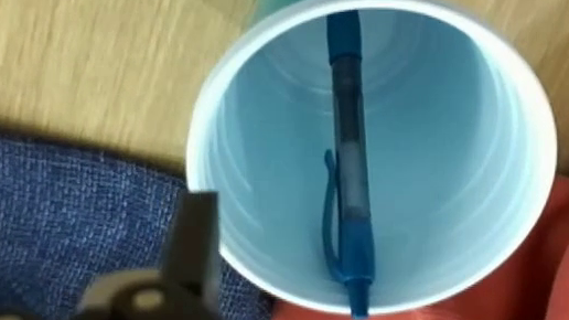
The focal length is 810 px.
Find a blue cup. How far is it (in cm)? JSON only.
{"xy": [460, 125], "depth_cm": 26.9}
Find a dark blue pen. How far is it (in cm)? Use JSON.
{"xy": [346, 160], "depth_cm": 27.7}
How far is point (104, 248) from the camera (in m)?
0.35
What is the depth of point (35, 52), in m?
0.32
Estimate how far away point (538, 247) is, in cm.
35.6
